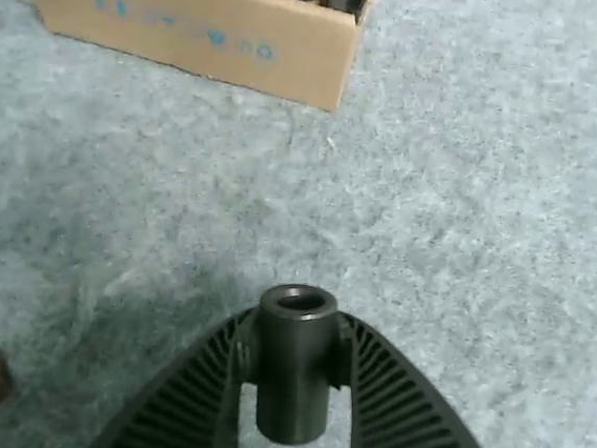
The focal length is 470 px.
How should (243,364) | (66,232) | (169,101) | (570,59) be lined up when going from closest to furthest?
1. (243,364)
2. (66,232)
3. (169,101)
4. (570,59)

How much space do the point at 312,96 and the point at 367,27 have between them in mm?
74

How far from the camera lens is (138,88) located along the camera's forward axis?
233mm

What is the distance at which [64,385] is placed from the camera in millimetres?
162

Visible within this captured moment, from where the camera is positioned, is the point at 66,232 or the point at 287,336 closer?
the point at 287,336

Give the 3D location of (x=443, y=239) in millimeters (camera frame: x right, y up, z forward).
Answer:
(63, -7, 205)

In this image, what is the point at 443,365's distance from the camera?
176mm

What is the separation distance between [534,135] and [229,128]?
0.157 m

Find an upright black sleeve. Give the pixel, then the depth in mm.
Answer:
(293,384), 114 mm

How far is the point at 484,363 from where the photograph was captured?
177 millimetres

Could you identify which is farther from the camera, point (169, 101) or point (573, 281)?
point (169, 101)

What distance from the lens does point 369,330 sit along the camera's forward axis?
0.383ft

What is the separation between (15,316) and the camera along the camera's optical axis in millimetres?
172

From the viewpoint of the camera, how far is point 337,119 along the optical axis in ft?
0.775

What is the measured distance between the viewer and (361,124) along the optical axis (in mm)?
236

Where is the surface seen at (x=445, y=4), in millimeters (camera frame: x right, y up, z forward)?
(91, 136, 294)

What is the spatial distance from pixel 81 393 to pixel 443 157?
0.182 meters
